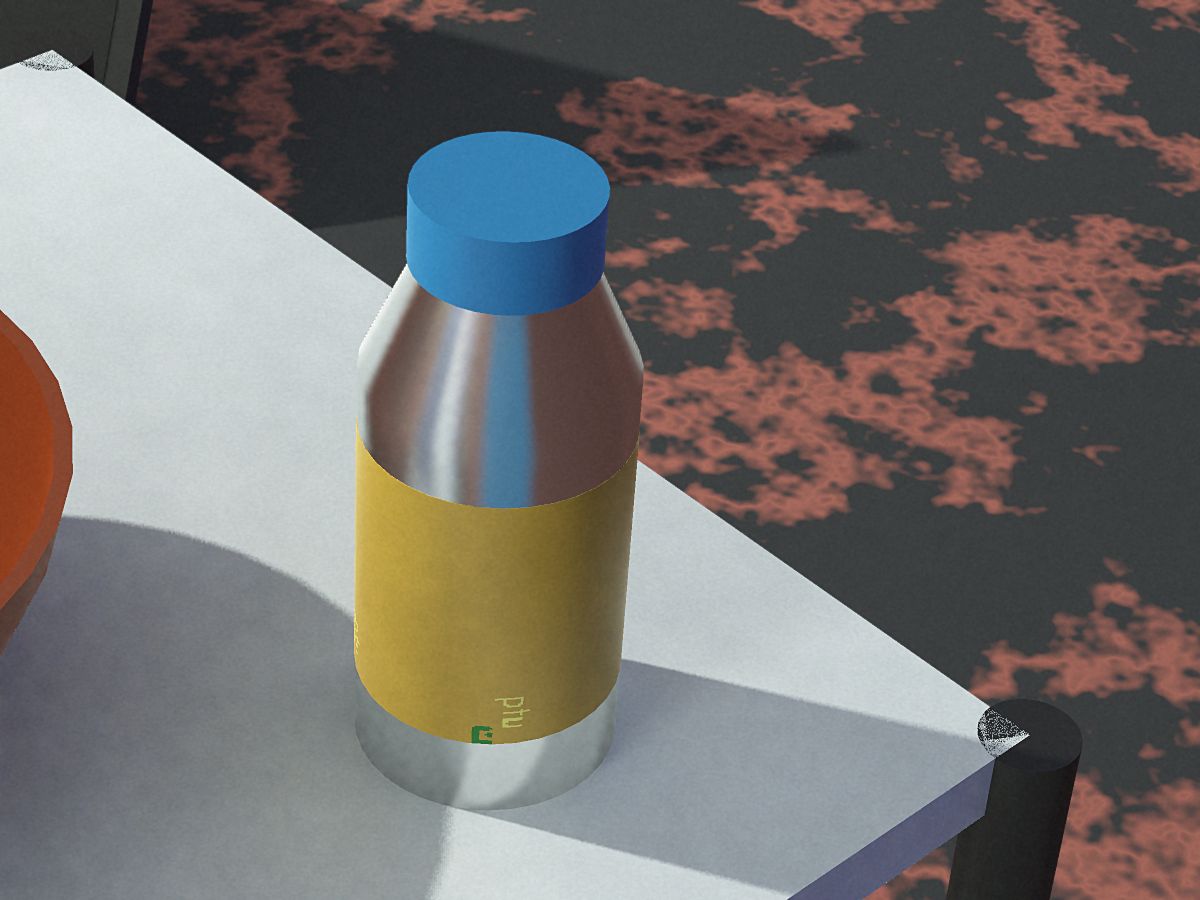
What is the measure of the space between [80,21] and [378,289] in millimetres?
443

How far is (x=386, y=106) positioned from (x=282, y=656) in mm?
622

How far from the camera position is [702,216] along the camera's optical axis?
1.077m

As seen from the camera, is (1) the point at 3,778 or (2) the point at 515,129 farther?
(2) the point at 515,129

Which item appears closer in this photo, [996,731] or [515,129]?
[996,731]

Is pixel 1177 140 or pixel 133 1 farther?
pixel 1177 140

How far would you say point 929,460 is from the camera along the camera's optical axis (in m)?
0.972

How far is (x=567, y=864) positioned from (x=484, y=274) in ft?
0.344

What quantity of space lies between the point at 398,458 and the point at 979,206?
26.02 inches

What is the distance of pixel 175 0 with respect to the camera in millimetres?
1176

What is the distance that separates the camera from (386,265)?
1042mm

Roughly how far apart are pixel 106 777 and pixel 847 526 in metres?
0.474

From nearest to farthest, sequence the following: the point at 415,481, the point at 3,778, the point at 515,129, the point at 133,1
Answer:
the point at 415,481
the point at 3,778
the point at 133,1
the point at 515,129

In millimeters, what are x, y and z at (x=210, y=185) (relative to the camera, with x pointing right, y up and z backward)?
(-82, 56, -639)

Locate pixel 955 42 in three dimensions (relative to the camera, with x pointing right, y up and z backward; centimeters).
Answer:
(13.9, 16.0, -118.4)

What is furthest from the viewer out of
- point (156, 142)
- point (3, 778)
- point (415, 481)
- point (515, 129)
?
point (515, 129)

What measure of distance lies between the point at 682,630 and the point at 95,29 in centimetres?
54.6

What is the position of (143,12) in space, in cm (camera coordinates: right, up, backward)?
(-15.3, 14.7, -101.5)

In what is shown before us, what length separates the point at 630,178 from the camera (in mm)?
1094

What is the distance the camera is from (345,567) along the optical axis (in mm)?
543

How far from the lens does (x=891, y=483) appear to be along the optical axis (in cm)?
96.2

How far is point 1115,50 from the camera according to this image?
118.6 cm

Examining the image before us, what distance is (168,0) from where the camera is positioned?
1175 mm
